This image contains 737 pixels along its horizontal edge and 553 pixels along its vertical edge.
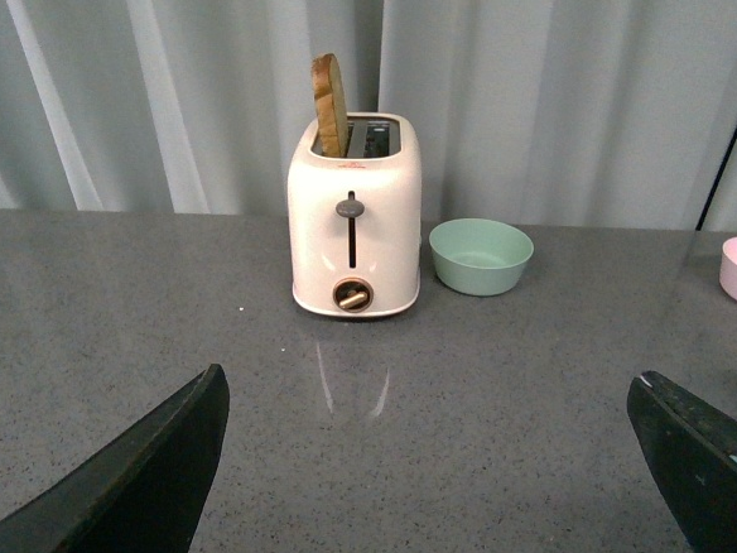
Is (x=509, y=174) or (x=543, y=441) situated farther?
(x=509, y=174)

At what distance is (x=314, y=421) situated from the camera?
410 millimetres

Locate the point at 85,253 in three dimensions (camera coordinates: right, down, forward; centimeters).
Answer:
(-37.0, -3.1, 66.3)

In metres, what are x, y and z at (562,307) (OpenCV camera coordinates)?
(0.215, 0.034, 0.553)

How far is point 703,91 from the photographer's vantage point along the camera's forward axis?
62.1cm

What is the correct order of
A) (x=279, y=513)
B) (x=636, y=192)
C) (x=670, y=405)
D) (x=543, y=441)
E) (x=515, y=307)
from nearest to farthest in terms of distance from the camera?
(x=670, y=405) → (x=279, y=513) → (x=543, y=441) → (x=515, y=307) → (x=636, y=192)

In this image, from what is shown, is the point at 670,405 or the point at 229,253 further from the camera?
the point at 229,253

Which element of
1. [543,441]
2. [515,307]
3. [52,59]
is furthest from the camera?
[52,59]

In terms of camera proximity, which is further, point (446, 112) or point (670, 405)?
point (446, 112)

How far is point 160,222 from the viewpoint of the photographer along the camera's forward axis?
744mm

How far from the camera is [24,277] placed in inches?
23.97

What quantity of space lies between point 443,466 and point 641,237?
512mm

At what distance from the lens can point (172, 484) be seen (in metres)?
0.079

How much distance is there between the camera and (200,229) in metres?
0.723

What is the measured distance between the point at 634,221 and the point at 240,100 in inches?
23.28

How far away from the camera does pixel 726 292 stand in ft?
1.902

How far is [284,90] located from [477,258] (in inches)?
12.84

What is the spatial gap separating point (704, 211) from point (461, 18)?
0.470m

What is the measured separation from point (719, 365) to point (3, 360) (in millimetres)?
683

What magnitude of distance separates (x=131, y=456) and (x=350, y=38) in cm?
61.7

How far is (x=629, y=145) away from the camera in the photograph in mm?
673

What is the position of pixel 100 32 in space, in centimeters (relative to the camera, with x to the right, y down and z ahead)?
(-33.8, -30.8, 63.8)

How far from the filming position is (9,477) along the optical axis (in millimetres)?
366
